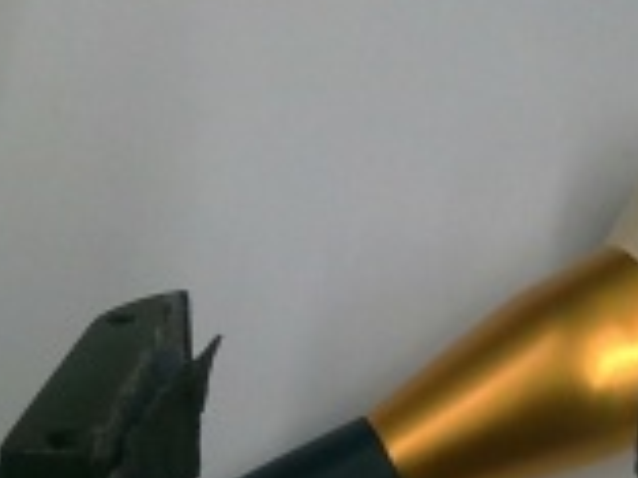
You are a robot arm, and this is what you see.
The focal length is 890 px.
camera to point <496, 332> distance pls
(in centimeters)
12.9 centimeters
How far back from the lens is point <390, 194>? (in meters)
0.161 meters
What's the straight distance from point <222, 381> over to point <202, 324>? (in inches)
0.4 inches
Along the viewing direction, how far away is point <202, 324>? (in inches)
6.0 inches
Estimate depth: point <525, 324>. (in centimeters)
12.8 centimeters
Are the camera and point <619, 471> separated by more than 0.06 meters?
yes
